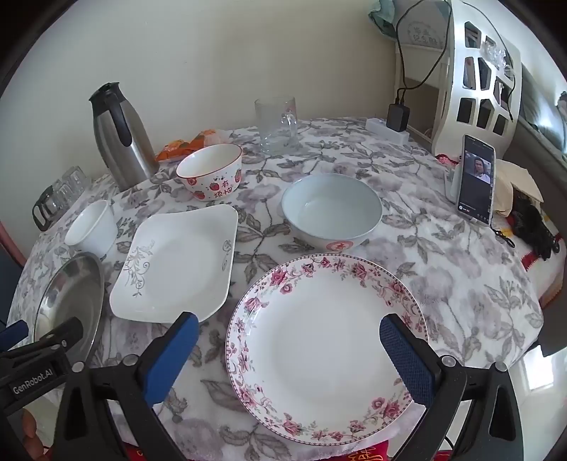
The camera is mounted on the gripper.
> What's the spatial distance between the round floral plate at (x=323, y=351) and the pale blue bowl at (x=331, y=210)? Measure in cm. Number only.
16.9
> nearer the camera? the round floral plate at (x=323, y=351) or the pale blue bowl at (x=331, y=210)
round floral plate
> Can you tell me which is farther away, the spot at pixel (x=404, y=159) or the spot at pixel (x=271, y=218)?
spot at pixel (x=404, y=159)
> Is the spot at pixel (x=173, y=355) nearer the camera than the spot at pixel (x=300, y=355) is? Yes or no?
yes
